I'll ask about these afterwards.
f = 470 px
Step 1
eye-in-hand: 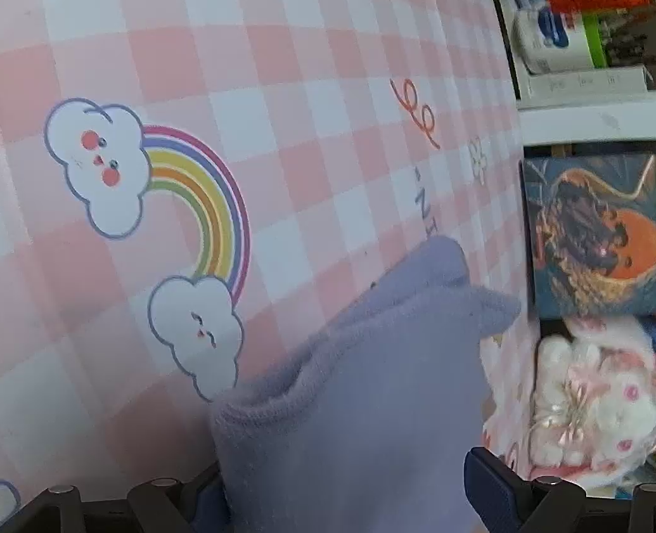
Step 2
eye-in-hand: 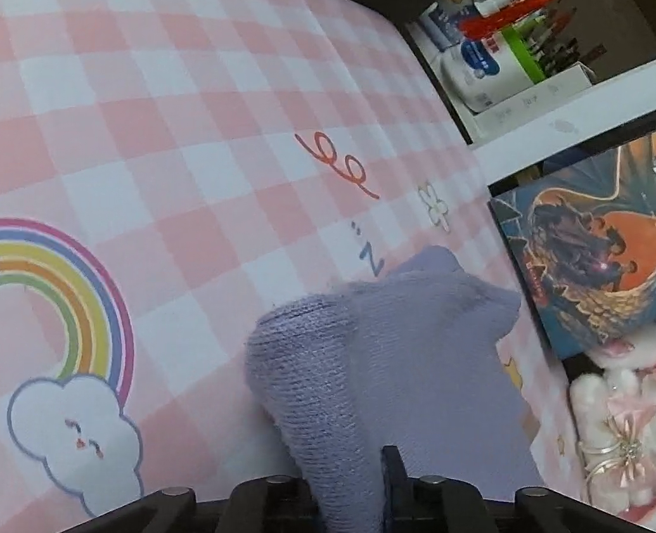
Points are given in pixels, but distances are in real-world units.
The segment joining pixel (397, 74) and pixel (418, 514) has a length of 374 mm.
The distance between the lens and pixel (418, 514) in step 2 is 89 mm.
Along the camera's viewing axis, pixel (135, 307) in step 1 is 127 mm out.
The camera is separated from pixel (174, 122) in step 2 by 174 mm.
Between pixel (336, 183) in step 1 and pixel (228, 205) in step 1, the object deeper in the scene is pixel (336, 183) in step 1.
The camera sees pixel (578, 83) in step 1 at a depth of 470 mm.
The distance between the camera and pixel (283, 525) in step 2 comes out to 87 mm.
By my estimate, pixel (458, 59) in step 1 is 330 mm from the camera.
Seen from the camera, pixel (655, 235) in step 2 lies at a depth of 358 mm.
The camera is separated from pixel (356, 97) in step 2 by 303 mm.
